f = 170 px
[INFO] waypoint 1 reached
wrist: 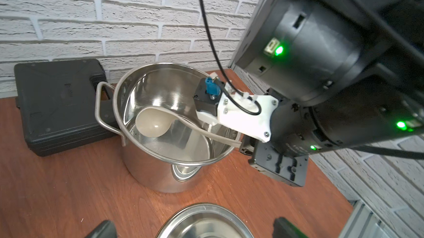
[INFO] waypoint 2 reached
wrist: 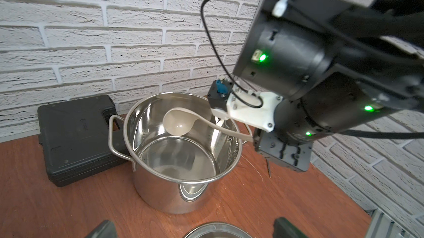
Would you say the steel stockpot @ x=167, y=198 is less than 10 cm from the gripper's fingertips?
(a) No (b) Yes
a

